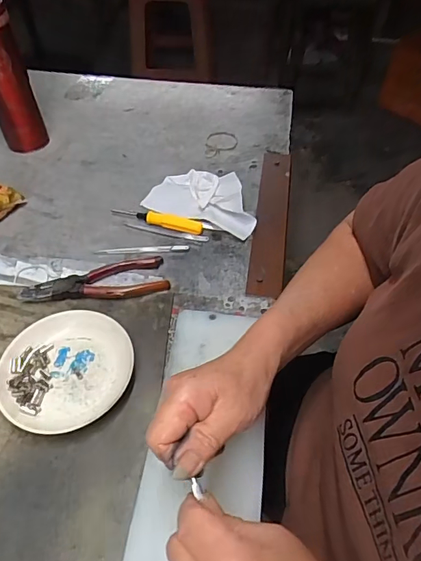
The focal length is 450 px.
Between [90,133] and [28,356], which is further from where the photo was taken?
[90,133]

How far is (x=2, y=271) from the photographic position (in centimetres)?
50.4

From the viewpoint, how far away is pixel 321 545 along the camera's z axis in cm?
35.1

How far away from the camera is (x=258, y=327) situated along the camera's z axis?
357 millimetres

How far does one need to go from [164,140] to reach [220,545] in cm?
55.0

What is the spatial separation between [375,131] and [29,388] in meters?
1.48

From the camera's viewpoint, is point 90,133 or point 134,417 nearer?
point 134,417

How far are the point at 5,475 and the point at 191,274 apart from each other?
25.3 centimetres

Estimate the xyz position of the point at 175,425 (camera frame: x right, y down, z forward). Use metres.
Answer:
(-0.022, 0.092, 0.286)

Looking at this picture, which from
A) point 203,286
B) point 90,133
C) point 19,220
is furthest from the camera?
point 90,133

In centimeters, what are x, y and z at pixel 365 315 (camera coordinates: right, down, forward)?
(11.1, 2.5, 31.9)

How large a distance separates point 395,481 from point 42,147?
1.985ft

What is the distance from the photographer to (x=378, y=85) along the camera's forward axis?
1.59 metres

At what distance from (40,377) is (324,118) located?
4.846ft

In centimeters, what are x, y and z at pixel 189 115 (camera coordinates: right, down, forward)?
(-3.1, -25.5, 69.3)

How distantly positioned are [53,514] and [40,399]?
0.10 metres

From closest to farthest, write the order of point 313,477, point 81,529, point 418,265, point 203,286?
1. point 418,265
2. point 81,529
3. point 313,477
4. point 203,286

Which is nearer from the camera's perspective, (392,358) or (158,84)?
(392,358)

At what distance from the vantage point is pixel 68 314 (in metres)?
0.44

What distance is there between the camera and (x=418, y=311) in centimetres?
26.1

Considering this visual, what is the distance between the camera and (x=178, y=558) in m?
0.25

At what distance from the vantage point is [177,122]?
67.8 centimetres

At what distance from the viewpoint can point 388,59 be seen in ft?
5.12
